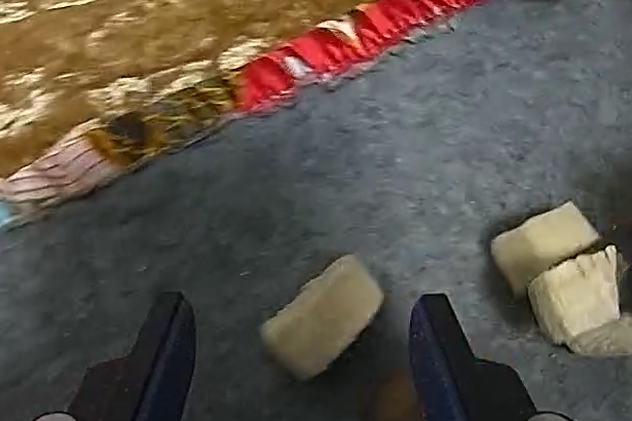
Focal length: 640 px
### If the picture were reflected across its vertical centre line, is the beige chunk at <324, 318> then to the left or right of the pale cut fruit chunk at <575, 295>?
Right

### Suppose the camera faces due south. Is the beige chunk at <324, 318> on the west or east side of the pale cut fruit chunk at <575, 295>?
East

